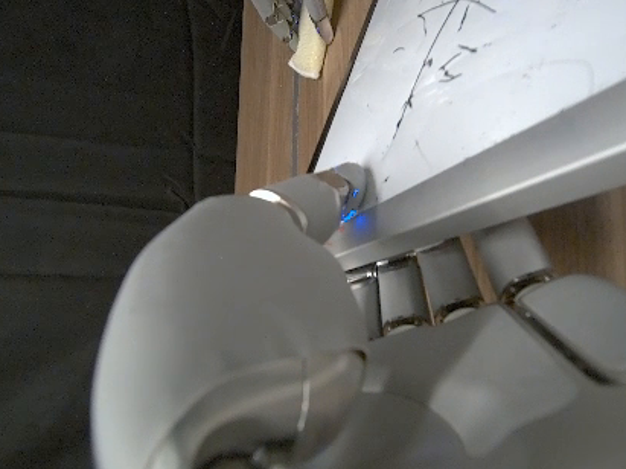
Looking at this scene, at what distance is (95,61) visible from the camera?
0.618 m

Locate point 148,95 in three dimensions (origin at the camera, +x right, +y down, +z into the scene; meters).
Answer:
(-0.290, -0.229, 0.651)

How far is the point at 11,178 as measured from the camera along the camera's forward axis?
549 millimetres

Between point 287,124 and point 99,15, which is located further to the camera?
point 99,15

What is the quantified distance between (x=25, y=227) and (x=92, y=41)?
30.1 centimetres

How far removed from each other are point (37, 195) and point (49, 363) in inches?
9.04

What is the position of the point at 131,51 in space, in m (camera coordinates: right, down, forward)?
(-0.315, -0.298, 0.647)

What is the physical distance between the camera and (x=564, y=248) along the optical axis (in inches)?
6.65

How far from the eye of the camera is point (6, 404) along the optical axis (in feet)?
1.681

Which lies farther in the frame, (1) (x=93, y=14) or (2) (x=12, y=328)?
(1) (x=93, y=14)

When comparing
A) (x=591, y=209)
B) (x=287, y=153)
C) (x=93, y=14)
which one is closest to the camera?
(x=591, y=209)

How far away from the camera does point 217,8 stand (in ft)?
2.409

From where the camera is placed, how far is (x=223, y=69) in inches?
28.50

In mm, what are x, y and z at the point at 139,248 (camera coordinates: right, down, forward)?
(-291, 24, 613)

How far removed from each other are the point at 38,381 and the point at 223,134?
470mm

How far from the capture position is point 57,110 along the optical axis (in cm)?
58.4

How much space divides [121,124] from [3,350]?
13.97 inches

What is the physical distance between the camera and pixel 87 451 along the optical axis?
545 millimetres

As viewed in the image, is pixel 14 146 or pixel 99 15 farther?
pixel 99 15

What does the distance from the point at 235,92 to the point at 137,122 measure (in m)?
0.197

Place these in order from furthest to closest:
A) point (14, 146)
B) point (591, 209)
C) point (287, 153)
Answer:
point (14, 146) → point (287, 153) → point (591, 209)

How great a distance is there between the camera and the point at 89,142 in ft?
1.963

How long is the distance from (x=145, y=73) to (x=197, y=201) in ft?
0.737
